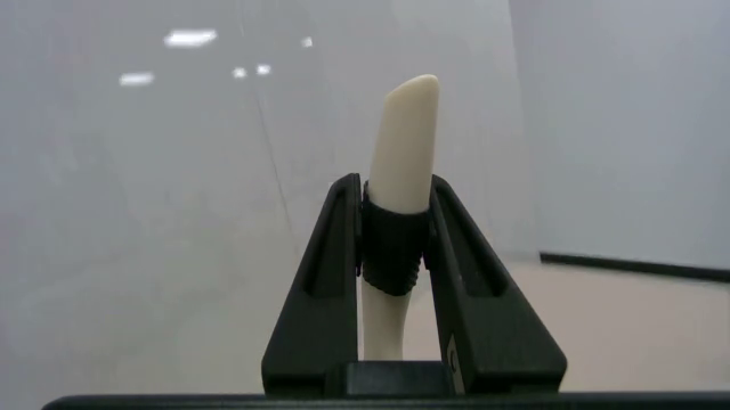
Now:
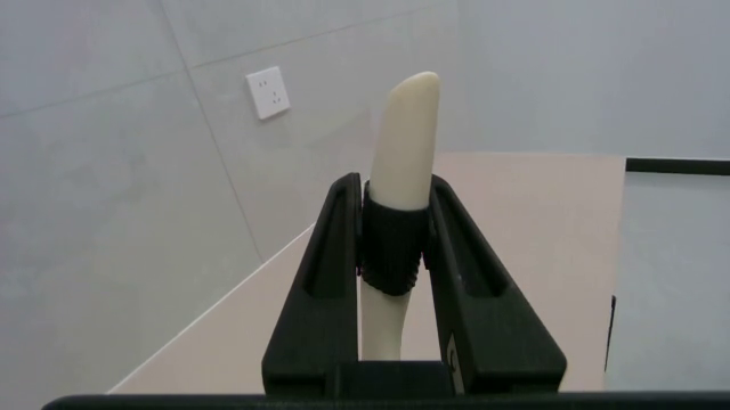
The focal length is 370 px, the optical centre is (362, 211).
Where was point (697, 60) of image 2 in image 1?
out of view
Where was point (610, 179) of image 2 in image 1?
[698, 312]
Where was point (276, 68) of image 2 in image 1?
hidden
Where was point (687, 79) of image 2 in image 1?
out of view
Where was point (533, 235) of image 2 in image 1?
[613, 376]
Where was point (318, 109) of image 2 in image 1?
hidden
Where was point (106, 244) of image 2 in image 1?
[200, 363]
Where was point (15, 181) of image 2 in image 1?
[142, 309]
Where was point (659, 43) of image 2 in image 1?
out of view
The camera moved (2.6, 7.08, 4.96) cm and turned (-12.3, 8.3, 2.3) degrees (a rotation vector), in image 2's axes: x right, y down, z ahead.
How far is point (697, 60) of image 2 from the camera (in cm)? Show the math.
Match in image 1: out of view, so can't triangulate
Depth ≈ 127.5 cm
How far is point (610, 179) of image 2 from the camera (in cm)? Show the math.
Match in image 1: (698, 312)
Lens distortion: too large to triangulate
Depth ≈ 70.0 cm
